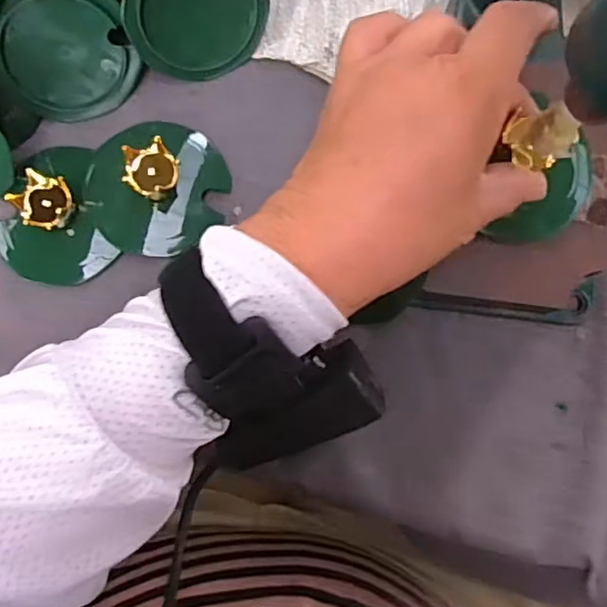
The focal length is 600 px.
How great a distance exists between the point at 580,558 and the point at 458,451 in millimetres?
74

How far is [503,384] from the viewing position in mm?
321

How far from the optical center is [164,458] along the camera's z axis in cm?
22.6

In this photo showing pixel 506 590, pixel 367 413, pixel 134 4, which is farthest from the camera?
pixel 506 590

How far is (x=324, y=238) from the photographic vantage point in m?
0.207

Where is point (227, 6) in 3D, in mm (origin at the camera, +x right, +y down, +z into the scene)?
(-41, -161, 311)

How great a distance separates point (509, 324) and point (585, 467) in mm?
78

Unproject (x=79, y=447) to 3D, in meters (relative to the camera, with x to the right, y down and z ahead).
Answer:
(-0.075, 0.048, 0.207)

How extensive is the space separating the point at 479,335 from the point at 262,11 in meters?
0.211

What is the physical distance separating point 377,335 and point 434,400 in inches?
1.76

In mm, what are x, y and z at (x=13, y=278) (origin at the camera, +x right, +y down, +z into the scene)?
(-153, -13, 316)

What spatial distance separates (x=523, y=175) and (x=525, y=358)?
0.107 metres

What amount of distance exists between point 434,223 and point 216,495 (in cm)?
28.2

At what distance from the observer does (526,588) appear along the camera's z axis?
0.373 meters

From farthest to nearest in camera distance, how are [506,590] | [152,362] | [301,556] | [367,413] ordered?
[506,590] > [301,556] > [367,413] > [152,362]

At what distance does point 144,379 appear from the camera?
211 mm

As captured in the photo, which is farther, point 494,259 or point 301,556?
point 301,556

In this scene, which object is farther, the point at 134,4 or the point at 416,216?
the point at 134,4

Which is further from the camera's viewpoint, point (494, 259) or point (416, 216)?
point (494, 259)

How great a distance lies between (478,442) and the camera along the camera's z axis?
319mm

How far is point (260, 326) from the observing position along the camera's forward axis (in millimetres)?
214

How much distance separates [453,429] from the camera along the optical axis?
32.1 centimetres

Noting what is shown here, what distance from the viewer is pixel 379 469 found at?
12.59 inches
